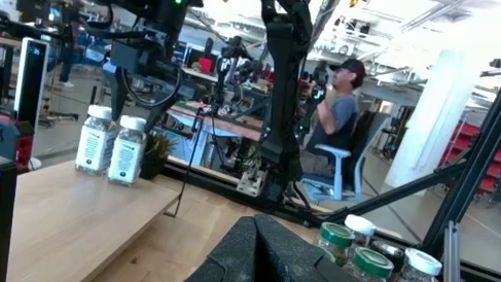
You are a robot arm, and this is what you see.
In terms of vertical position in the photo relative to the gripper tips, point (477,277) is further down.
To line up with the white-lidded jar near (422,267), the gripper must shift right.
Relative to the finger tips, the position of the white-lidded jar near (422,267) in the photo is lower.
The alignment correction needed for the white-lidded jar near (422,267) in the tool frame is 9.6 in right and 7.9 in down.
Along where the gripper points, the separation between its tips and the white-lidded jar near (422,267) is 10.1 in.
